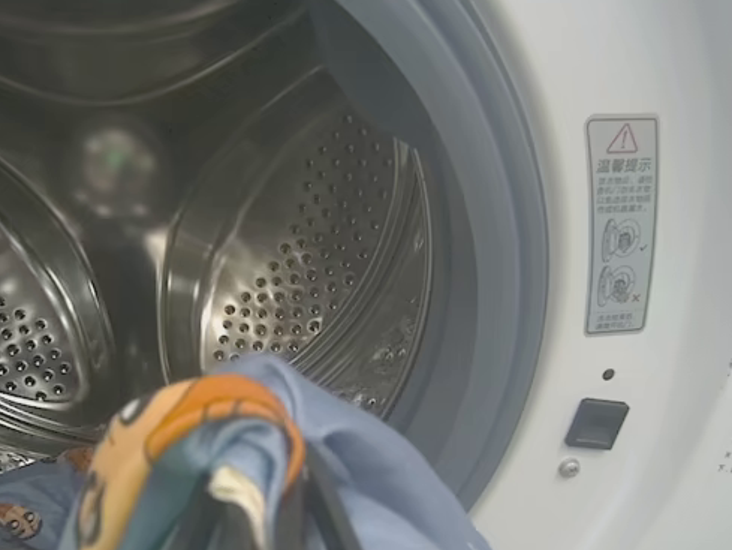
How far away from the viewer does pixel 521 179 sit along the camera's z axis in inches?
9.74

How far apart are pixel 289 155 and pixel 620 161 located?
324mm

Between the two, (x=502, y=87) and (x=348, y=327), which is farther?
(x=348, y=327)

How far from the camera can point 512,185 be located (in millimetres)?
247

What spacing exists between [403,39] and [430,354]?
0.13 metres

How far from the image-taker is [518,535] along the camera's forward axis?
315 mm

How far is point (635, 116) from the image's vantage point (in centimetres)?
25.2

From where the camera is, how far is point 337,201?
573mm

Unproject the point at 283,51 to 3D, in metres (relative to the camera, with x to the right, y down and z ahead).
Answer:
(-0.056, -0.151, 0.505)

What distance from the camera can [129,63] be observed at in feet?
1.57

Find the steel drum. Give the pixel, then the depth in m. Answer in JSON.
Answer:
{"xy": [2, 230], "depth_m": 0.497}

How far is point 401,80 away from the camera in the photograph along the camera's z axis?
23.7cm

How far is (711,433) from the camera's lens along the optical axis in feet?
0.98

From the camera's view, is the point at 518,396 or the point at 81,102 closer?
the point at 518,396

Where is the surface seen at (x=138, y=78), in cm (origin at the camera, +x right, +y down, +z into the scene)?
(-15.2, -13.2, 48.5)

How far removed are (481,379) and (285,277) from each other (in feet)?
1.10

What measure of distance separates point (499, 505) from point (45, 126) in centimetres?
38.4

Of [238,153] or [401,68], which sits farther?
[238,153]
